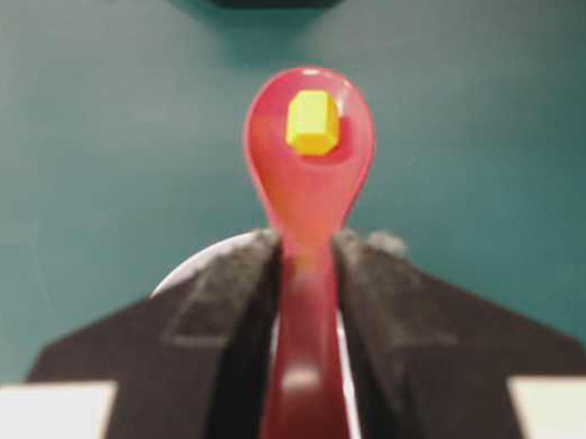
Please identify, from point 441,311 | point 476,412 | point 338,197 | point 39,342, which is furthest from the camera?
point 39,342

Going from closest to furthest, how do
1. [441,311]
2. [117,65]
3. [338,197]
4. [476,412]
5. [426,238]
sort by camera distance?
[476,412] < [441,311] < [338,197] < [426,238] < [117,65]

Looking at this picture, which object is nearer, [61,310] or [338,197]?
[338,197]

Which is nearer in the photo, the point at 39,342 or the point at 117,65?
the point at 39,342

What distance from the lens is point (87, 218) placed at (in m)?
0.452

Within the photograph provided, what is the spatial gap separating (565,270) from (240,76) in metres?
0.264

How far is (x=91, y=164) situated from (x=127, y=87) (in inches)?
2.97

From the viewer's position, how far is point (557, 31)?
1.881ft

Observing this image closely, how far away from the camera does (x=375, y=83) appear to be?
0.532 metres

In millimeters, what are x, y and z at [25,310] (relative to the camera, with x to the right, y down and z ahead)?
(-152, 51, 411)

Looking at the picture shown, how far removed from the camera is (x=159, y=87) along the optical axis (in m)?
0.525

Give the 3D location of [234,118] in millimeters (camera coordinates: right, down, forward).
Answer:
(-41, -70, 507)

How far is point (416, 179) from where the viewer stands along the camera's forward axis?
475mm

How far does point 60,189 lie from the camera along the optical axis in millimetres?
465

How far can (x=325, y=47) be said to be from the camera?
0.556 m

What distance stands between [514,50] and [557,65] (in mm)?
34

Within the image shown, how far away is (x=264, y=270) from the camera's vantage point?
0.414ft

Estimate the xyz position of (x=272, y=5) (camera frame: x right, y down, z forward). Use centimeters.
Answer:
(-1.7, -17.4, 58.7)

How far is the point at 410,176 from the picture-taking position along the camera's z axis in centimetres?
47.7

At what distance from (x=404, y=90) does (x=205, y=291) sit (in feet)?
1.438

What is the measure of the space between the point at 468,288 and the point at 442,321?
34.0cm
